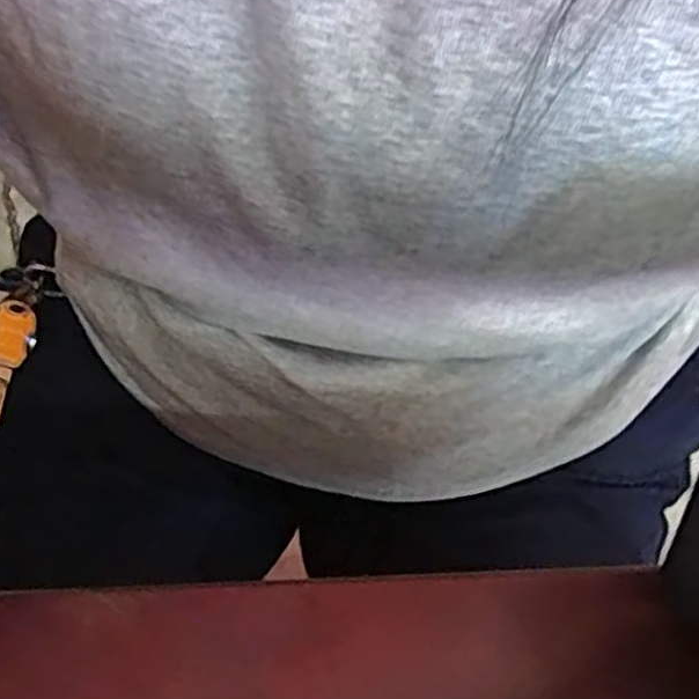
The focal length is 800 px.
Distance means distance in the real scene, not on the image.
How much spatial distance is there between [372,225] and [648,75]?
0.065m

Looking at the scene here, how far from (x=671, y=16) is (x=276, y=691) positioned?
0.150 metres

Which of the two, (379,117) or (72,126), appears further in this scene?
(72,126)

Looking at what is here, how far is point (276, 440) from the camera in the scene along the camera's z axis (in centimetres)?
38.2

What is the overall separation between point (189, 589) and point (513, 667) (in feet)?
0.218

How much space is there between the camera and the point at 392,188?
21.3cm

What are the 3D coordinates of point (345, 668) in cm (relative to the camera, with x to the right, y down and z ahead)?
(0.0, 6.2, 15.2)

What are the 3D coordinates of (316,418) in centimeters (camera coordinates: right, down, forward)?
(-1.6, 3.2, 36.6)

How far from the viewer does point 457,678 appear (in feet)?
0.519

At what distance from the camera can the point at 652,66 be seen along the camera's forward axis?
7.60 inches

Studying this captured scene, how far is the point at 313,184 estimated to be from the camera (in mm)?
216

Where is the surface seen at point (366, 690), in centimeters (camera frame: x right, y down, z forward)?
(0.4, 6.6, 15.1)

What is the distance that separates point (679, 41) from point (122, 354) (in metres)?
0.272

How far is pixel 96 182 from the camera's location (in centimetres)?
25.3

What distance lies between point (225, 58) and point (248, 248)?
0.060 metres

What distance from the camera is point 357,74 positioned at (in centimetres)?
19.8

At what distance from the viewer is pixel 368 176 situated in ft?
0.692

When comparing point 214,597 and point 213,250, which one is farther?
point 213,250

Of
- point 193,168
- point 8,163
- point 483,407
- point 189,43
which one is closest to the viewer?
point 189,43

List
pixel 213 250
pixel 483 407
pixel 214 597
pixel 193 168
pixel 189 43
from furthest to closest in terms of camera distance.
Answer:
pixel 483 407 → pixel 213 250 → pixel 193 168 → pixel 189 43 → pixel 214 597

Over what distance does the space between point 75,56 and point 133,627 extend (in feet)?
0.455

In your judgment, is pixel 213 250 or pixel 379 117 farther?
pixel 213 250

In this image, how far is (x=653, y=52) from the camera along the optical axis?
19.2cm
